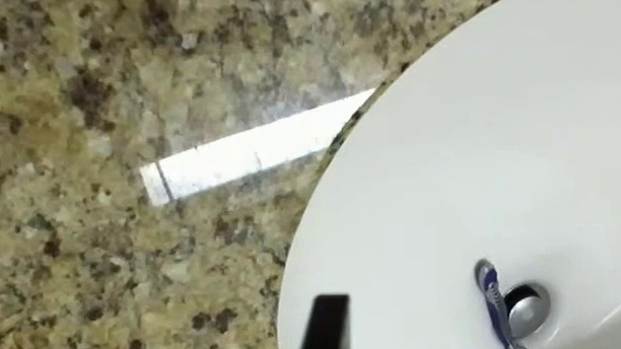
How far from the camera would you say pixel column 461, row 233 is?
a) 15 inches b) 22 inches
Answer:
a) 15 inches
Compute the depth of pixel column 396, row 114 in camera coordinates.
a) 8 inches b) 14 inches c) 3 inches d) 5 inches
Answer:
b) 14 inches
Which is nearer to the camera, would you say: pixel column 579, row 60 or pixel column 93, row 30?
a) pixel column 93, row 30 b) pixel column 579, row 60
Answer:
a) pixel column 93, row 30
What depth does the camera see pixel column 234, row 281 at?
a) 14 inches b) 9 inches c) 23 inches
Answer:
a) 14 inches
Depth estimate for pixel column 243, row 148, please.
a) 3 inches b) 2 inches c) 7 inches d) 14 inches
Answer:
d) 14 inches
